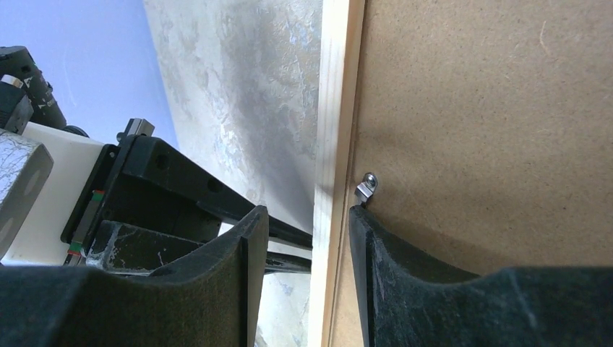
The surface at 242,98 has a depth from the camera of 24.7 centimeters.
The Euclidean distance from the surface at 242,98 to the surface at 516,119 measures 20.4 centimeters.
Seen from the camera, the surface at 166,32 lies at a depth of 36.8 centimeters.
From the viewpoint of this photo, the surface at 110,104 is 46.6 centimeters away.
